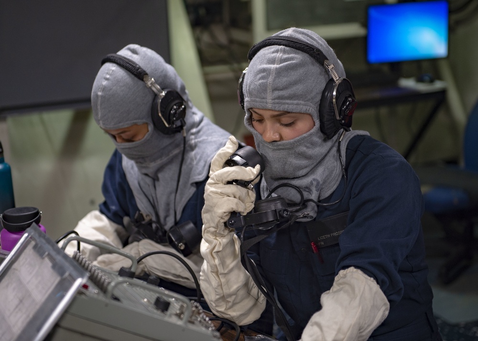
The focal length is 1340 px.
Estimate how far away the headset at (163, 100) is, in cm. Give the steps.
Endpoints: (113, 53), (180, 132)
Physical size ≈ 20.1 cm
Apparent size = √((180 - 113)² + (132 - 53)²) = 104 px
Distance = focal length · physical size / apparent size = 1340 · 20.1 / 104 = 259.0 cm
